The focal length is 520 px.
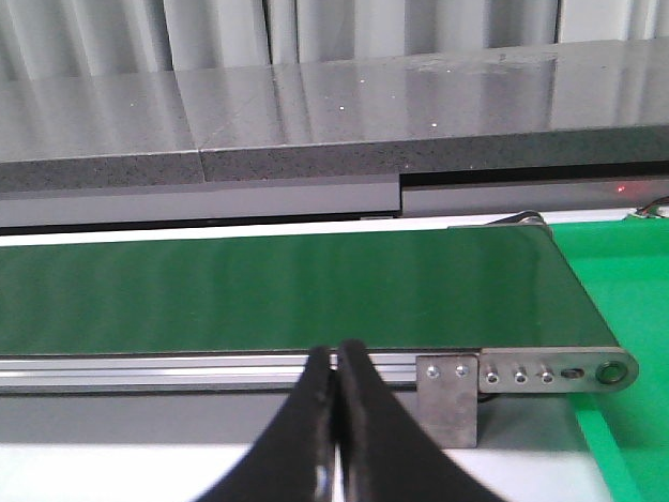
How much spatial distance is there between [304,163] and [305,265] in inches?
7.36

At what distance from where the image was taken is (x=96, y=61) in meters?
0.95

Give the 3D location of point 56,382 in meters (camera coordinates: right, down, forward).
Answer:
(-0.157, 0.074, 0.301)

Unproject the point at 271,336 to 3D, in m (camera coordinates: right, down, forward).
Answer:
(-0.035, 0.048, 0.294)

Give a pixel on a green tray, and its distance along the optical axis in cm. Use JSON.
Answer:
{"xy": [635, 306], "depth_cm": 37.4}

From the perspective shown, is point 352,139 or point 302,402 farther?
point 352,139

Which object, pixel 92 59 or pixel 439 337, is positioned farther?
pixel 92 59

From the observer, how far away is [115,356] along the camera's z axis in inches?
11.54

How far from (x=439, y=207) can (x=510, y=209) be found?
70 mm

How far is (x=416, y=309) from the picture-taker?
0.994 ft

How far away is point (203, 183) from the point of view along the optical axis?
54.2 centimetres

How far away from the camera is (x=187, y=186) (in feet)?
1.79

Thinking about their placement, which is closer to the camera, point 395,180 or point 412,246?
point 412,246

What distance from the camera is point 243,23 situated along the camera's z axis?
912mm

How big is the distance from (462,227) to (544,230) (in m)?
0.06

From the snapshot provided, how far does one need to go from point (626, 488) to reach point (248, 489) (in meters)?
0.23

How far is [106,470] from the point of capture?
0.30 m

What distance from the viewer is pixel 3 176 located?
0.54m
